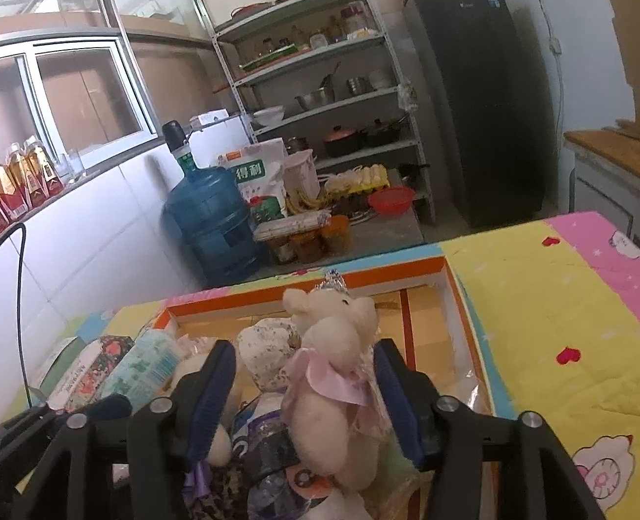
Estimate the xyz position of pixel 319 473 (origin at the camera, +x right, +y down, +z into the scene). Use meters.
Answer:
(0.000, 0.076, 0.088)

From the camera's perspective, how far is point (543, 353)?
15.5 cm

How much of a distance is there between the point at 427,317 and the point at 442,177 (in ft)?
6.76

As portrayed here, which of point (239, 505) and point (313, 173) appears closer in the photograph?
point (239, 505)

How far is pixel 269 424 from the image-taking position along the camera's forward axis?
0.12 meters

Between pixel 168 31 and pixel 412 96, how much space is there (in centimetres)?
152.4

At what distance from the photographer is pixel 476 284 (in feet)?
0.78

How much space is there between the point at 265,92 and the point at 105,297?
1.83 metres

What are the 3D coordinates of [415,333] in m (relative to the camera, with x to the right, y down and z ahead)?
(0.072, 0.054, 0.214)

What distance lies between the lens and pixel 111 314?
0.45 meters

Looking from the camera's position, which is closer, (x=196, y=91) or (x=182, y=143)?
(x=182, y=143)

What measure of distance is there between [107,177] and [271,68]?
1.28m

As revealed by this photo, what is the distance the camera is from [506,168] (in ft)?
4.89

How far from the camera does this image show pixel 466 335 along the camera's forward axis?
17.2 centimetres

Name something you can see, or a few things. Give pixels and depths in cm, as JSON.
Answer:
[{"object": "pink dress", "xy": [335, 386], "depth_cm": 10.2}]

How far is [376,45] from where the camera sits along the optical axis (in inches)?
64.68

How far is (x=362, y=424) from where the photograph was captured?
10.3cm

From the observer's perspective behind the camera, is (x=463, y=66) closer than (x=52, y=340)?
No
